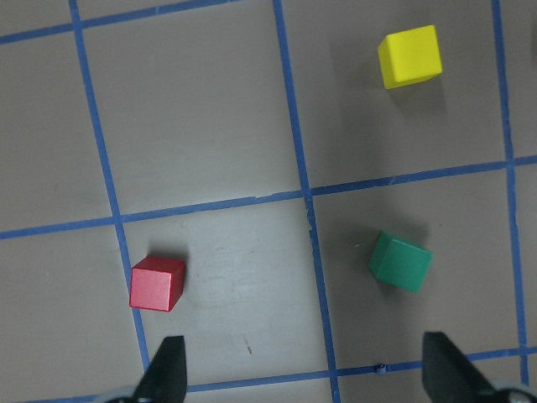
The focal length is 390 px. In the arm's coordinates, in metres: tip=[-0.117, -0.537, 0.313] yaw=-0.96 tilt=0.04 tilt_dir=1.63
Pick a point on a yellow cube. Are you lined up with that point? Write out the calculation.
Yellow cube: at (409, 54)
Going straight down, the gripper lands at: (292, 226)
Gap right in the image ≈ 0.122 m
Gap up in the image ≈ 0.187 m
Image right, in the arm's axes = (cos(yaw), sin(yaw)) = (cos(-0.96), sin(-0.96)) = (0.574, -0.819)
Image up, in the arm's axes = (-sin(yaw), cos(yaw)) = (0.819, 0.574)
Move = gap right * image right + gap up * image up = 0.122 * (0.574, -0.819) + 0.187 * (0.819, 0.574) = (0.223, 0.007) m
Target = tip + move = (-0.117, -0.537) + (0.223, 0.007) = (0.106, -0.530) m
Length of the move = sqrt(0.223^2 + 0.007^2) = 0.223 m
Lined up (within 0.02 m)? 0.223 >= 0.02, so no
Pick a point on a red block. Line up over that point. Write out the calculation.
Red block: at (157, 277)
Going straight down, the gripper lands at: (292, 226)
Gap right in the image ≈ -0.156 m
Gap up in the image ≈ -0.050 m
Image right, in the arm's axes = (cos(yaw), sin(yaw)) = (cos(-0.96), sin(-0.96)) = (0.574, -0.819)
Image up, in the arm's axes = (-sin(yaw), cos(yaw)) = (0.819, 0.574)
Move = gap right * image right + gap up * image up = -0.156 * (0.574, -0.819) + (-0.050) * (0.819, 0.574) = (-0.130, 0.099) m
Target = tip + move = (-0.117, -0.537) + (-0.130, 0.099) = (-0.247, -0.438) m
Length of the move = sqrt((-0.130)^2 + 0.099^2) = 0.163 m
Already lined up (within 0.02 m)? 0.163 >= 0.02, so no
